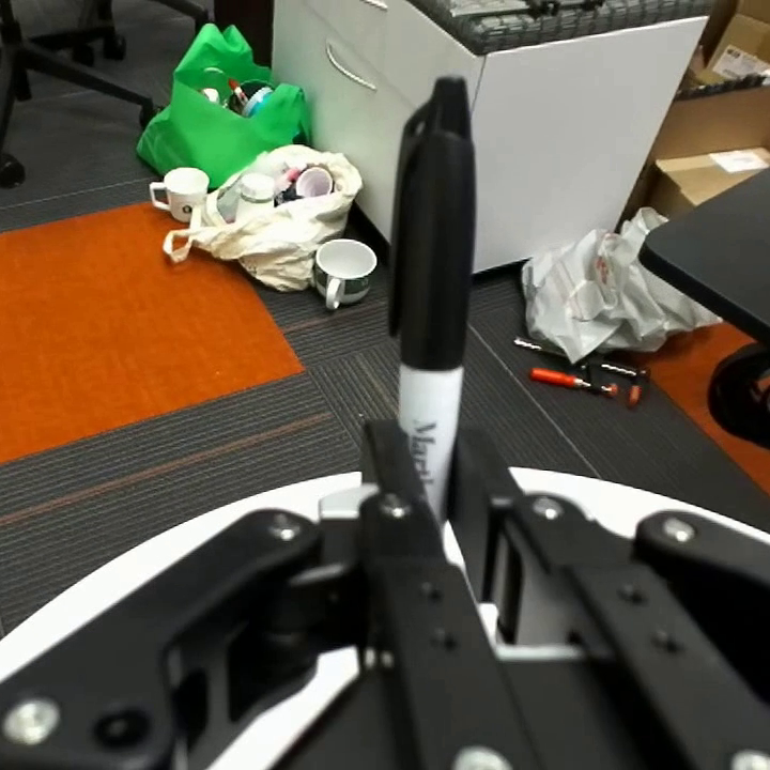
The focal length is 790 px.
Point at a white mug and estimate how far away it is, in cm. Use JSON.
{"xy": [185, 193], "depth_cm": 158.5}
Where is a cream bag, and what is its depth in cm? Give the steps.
Pixel: (274, 246)
Opposite edges: (166, 183), (342, 231)
Size in the image = √((342 - 166)² + (231 - 183)²) = 182 px
Actual size ≈ 37.2 cm
Distance = focal length × actual size / size in the image = 790 × 37.2 / 182 = 161.5 cm
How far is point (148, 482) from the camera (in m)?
1.241
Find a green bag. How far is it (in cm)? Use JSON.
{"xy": [231, 123], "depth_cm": 159.5}
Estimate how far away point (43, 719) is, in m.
0.083
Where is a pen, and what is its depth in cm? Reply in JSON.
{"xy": [434, 257], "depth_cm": 15.8}
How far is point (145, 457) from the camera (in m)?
1.273
